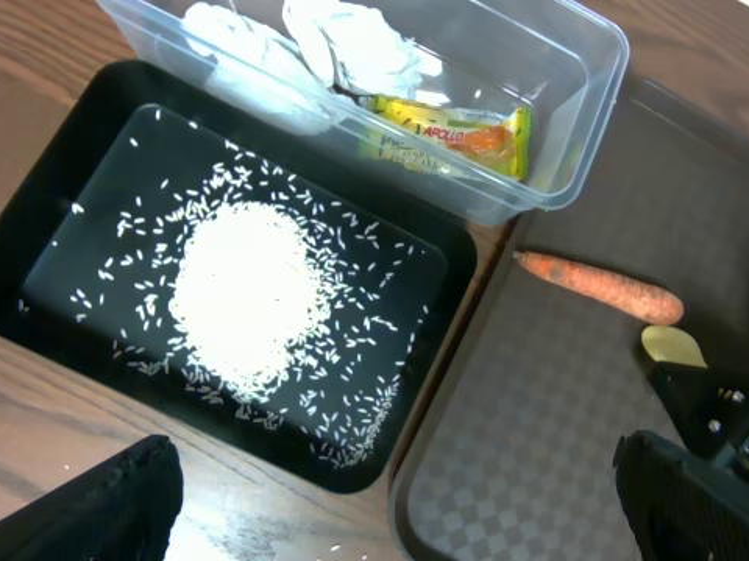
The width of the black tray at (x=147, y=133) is 27.8 centimeters.
